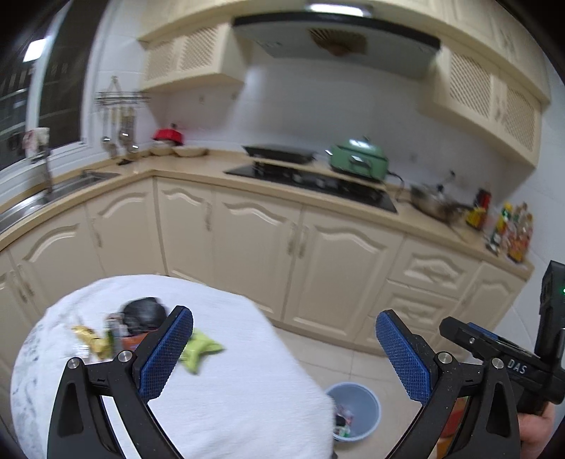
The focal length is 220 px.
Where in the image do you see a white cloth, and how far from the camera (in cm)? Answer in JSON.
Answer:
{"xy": [226, 395], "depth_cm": 23.3}

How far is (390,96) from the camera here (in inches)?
39.31

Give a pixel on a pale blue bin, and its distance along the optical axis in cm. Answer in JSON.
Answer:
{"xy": [357, 410], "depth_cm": 73.9}

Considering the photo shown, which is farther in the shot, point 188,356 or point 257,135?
point 257,135

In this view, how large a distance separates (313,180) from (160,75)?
4.289ft

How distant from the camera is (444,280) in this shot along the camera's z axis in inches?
31.56

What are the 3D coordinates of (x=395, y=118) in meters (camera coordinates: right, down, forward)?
(0.655, -0.758, 1.055)

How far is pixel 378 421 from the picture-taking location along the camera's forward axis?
632mm

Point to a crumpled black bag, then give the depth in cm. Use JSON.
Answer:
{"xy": [145, 313], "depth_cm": 27.6}

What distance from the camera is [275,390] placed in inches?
9.77

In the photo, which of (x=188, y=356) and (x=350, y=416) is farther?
(x=350, y=416)

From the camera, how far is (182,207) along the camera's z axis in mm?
1073

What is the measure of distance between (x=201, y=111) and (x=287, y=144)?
736mm

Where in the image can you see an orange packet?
(132,341)

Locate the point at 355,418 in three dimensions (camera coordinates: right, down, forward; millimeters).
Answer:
(303, 725, 720)

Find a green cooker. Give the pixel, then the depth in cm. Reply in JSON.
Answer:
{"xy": [357, 159], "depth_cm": 81.2}

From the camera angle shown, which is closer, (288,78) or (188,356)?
(188,356)

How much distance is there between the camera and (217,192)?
3.185 feet

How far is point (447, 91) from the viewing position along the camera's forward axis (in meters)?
0.67

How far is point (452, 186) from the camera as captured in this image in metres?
1.10

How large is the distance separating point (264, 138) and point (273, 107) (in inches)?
8.82

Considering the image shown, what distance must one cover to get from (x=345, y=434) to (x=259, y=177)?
114.6 cm

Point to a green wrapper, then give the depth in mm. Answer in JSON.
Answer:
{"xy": [200, 348], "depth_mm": 277}
